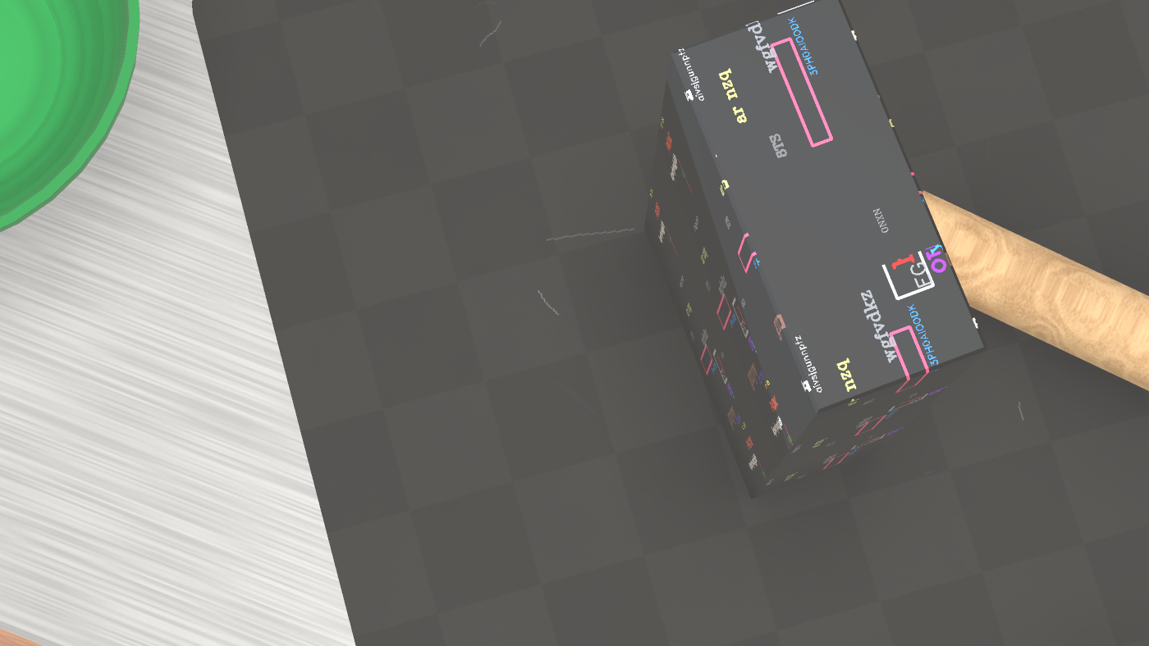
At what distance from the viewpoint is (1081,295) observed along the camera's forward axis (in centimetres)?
61.1

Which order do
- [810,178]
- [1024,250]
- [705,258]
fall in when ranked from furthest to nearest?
[1024,250] > [705,258] > [810,178]

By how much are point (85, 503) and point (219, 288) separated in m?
0.074

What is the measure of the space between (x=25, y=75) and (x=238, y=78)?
63mm

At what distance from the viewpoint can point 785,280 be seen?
18.30 inches

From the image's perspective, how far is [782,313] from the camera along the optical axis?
18.25 inches

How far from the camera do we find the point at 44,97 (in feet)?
2.109

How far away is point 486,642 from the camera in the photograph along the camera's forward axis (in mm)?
617

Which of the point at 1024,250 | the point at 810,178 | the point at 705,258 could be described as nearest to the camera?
the point at 810,178

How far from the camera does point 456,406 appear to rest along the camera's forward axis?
0.630 meters

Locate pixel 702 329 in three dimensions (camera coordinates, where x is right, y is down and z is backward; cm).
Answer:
(3.5, 0.2, -59.3)

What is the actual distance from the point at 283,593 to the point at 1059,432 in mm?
230

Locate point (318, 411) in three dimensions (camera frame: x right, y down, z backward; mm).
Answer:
(-75, 26, -629)

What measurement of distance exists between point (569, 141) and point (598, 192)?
0.018m

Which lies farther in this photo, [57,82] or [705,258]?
[57,82]

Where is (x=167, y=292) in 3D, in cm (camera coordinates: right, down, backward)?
(-12.0, -0.9, -63.6)

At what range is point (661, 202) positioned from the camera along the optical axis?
22.82 inches

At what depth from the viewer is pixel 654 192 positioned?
0.587 metres

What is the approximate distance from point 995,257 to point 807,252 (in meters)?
0.162

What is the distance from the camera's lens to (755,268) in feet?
1.539

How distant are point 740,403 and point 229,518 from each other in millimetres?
157

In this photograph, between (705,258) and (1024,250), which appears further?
(1024,250)

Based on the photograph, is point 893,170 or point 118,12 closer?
point 893,170
